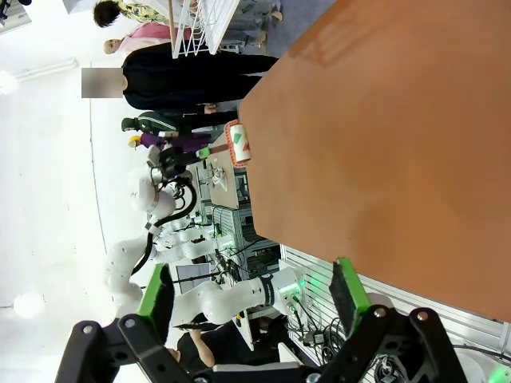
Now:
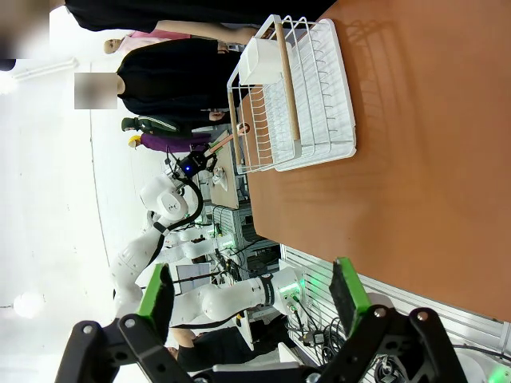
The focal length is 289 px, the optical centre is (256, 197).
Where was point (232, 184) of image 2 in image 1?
[232, 185]
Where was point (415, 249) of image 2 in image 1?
[415, 249]
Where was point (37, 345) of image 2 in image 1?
[37, 345]
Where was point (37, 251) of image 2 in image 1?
[37, 251]
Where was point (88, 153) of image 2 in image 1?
[88, 153]
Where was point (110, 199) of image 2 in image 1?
[110, 199]
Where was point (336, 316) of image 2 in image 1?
[336, 316]
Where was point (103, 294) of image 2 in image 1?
[103, 294]
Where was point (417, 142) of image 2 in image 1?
[416, 142]
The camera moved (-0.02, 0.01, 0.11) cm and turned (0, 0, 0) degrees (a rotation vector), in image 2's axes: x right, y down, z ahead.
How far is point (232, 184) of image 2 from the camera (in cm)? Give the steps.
In image 1: (232, 185)
Lens distortion: small
With the camera's turn undone = (232, 185) rotated by (0, 0, 0) degrees = (232, 185)
Disparity in y = 185 - 184 = 1 px, too small to triangulate
Estimated depth ~ 200.7 cm
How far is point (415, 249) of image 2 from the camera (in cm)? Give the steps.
In image 1: (415, 249)
Lens distortion: too large to triangulate
Estimated depth ~ 45.0 cm
